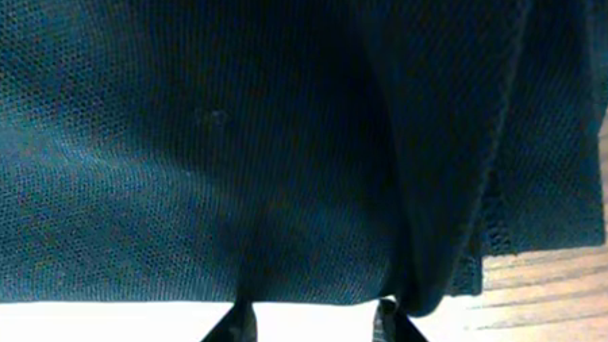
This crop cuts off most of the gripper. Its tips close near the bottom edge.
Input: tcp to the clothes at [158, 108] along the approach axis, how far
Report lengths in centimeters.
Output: Around 0.7 cm forward.
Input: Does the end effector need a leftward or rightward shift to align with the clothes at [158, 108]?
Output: Easy: left.
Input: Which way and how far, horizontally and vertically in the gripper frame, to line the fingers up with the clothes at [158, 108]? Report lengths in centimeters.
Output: It's 2.9 cm left and 4.8 cm up in the gripper's frame.
